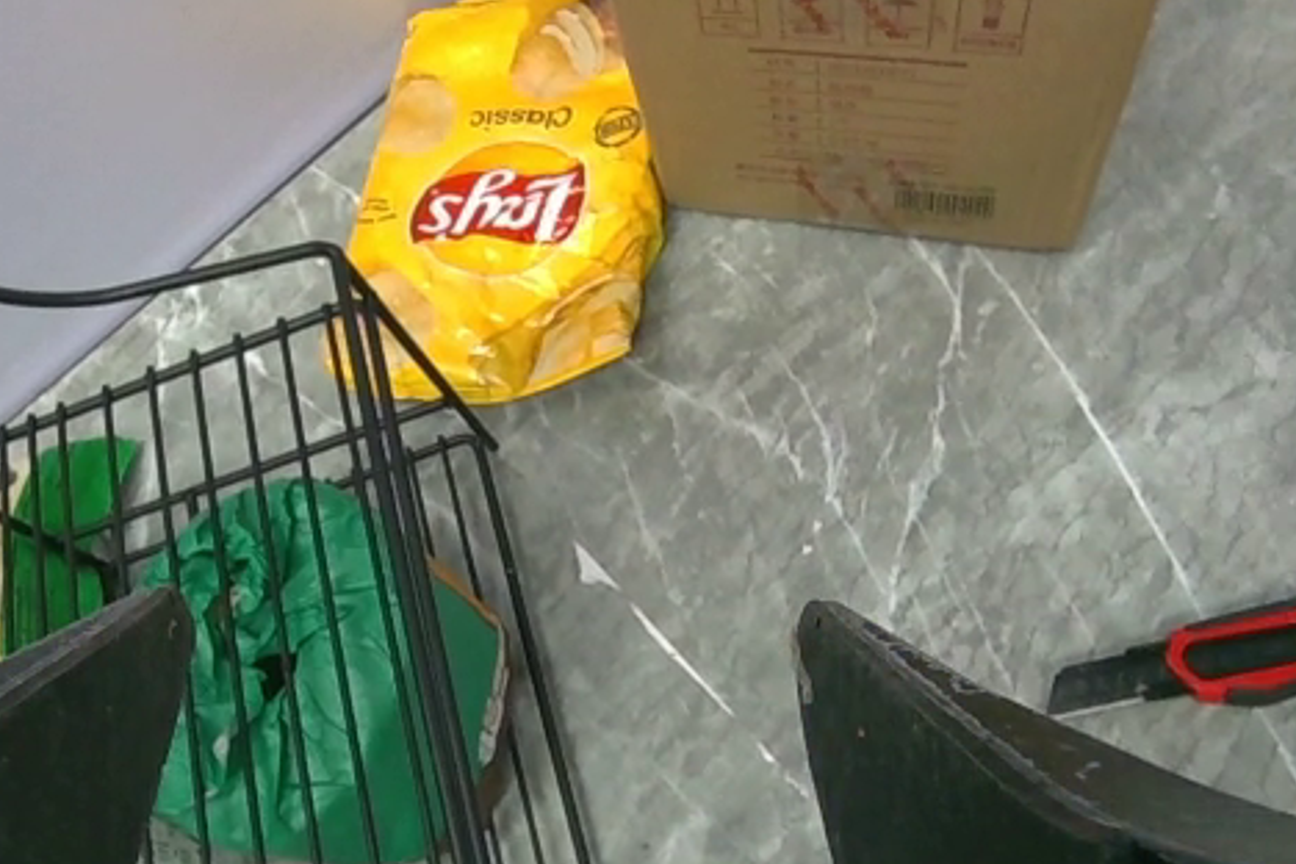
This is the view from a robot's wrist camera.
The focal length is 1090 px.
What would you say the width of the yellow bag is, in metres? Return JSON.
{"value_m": 0.146}

